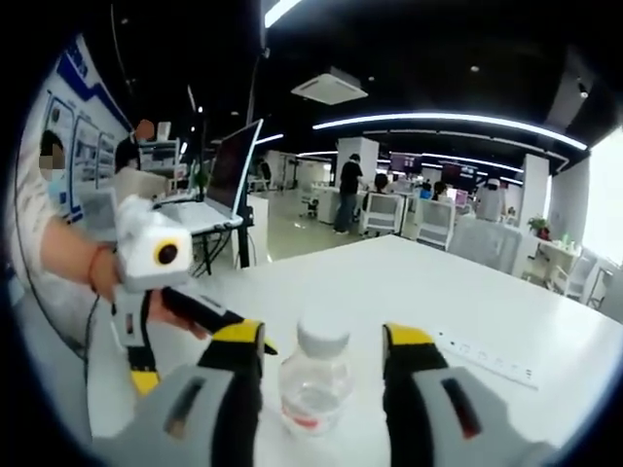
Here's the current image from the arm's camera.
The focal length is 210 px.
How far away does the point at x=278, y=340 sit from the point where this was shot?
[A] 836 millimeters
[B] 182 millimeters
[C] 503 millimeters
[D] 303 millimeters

[D] 303 millimeters

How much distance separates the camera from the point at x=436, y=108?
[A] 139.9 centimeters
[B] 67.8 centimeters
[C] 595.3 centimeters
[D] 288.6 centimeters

[D] 288.6 centimeters

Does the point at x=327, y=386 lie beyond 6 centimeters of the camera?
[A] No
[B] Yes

[B] Yes

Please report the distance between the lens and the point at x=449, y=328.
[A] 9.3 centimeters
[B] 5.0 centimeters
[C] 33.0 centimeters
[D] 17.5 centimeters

[C] 33.0 centimeters

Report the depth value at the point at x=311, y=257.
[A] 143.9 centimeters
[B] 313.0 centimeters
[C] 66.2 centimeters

[C] 66.2 centimeters

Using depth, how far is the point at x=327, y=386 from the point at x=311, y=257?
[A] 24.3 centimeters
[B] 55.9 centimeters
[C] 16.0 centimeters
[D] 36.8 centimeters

[B] 55.9 centimeters

